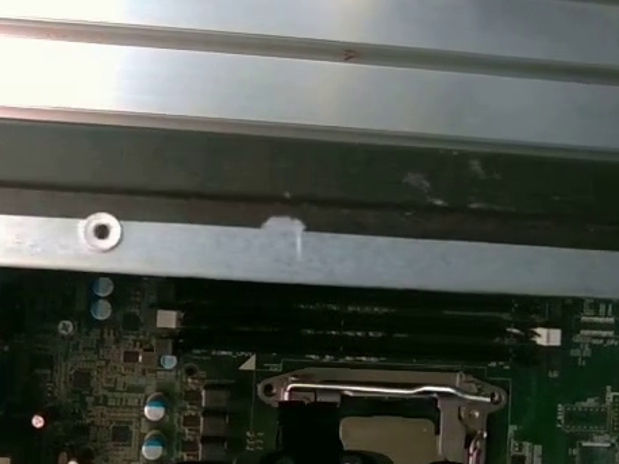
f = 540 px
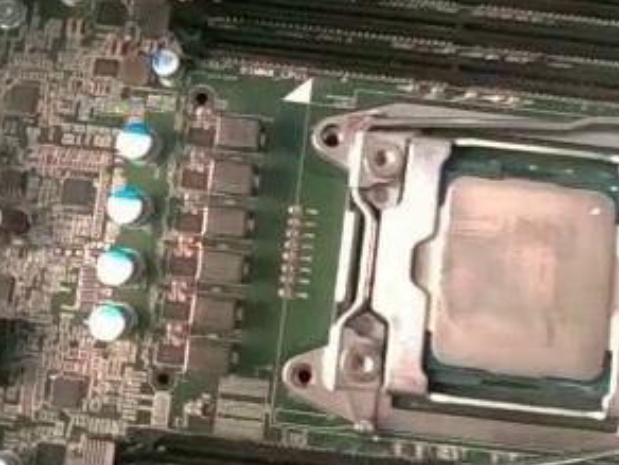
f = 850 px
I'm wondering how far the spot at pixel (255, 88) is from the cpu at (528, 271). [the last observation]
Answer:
About 3.0 inches
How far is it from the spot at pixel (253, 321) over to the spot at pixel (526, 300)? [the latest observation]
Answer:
About 2.5 inches
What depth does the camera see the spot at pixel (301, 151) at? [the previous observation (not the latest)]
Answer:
About 2.7 inches
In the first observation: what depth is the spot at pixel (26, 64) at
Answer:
About 9.0 inches
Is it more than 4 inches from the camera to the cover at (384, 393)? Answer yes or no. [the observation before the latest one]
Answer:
Yes
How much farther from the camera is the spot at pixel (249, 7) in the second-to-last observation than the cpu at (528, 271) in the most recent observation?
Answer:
2.2 inches
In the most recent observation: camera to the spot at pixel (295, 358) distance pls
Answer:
About 7.7 inches
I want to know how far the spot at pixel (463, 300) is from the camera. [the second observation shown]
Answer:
About 7.4 inches
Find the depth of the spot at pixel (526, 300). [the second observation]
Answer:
About 7.4 inches
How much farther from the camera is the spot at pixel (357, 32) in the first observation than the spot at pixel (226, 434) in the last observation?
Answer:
2.0 inches
